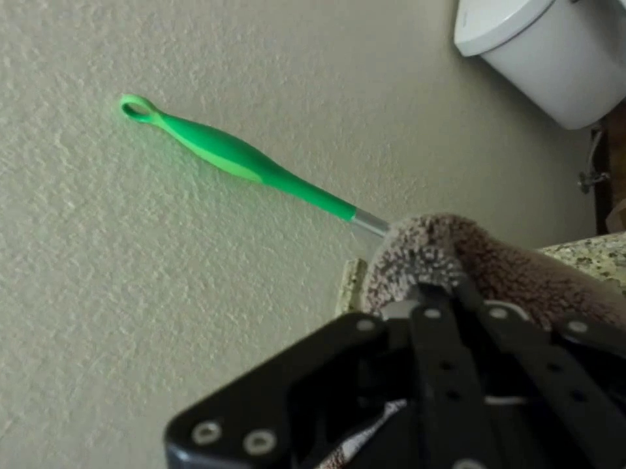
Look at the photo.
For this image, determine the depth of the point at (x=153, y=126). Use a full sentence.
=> The estimated depth of the point at (x=153, y=126) from the camera is 46.1 cm.
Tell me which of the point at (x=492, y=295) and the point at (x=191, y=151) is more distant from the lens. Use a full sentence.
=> Looking at the point at (x=492, y=295) and the point at (x=191, y=151), the one further back is the point at (x=191, y=151).
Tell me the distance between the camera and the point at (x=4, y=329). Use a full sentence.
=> The camera is separated from the point at (x=4, y=329) by 35.6 cm.
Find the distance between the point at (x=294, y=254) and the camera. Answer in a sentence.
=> The camera's distance to the point at (x=294, y=254) comes out to 54.5 cm.
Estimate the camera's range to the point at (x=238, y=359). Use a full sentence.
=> The camera sees the point at (x=238, y=359) at a depth of 47.2 cm.
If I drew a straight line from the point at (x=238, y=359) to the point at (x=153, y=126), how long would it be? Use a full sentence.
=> The distance of the point at (x=238, y=359) from the point at (x=153, y=126) is about 23.5 cm.
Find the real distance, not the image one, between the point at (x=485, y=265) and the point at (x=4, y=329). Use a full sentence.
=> Going straight from the point at (x=485, y=265) to the point at (x=4, y=329) covers 34.0 cm.
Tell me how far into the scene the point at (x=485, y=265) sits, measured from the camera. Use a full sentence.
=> In this image, the depth of the point at (x=485, y=265) is roughly 16.4 cm.
